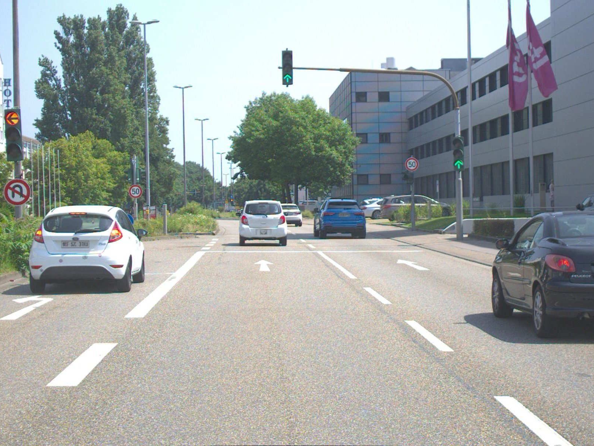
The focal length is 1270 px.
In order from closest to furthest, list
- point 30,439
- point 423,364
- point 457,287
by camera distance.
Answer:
point 30,439
point 423,364
point 457,287

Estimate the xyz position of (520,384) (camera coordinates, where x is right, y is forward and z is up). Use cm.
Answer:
(184, 1051, -132)

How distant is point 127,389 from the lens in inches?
405

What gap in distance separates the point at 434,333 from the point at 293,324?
1.95 meters

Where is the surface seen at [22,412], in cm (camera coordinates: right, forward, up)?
(-198, 915, -135)

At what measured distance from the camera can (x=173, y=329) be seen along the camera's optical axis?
14812 millimetres

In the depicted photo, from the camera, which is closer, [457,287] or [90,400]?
[90,400]

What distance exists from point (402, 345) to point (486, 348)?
2.83ft

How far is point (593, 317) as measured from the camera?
12.5 metres

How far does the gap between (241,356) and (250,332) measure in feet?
6.89

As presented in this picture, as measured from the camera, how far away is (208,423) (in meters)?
8.57

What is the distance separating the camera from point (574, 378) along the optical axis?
1082 centimetres

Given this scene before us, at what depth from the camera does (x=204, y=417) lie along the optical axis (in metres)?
8.91

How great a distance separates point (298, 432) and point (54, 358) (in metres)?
4.50

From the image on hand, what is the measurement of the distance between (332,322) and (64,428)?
749 cm

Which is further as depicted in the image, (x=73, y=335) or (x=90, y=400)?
(x=73, y=335)

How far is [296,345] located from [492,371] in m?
2.60

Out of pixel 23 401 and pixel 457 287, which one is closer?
pixel 23 401

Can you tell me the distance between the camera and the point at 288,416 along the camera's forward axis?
8911 millimetres

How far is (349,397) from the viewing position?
9.84 metres

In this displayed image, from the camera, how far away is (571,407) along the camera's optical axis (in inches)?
366

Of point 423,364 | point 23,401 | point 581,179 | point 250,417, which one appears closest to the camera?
point 250,417

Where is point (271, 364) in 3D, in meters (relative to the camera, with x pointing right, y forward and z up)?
(-0.24, 11.72, -1.29)
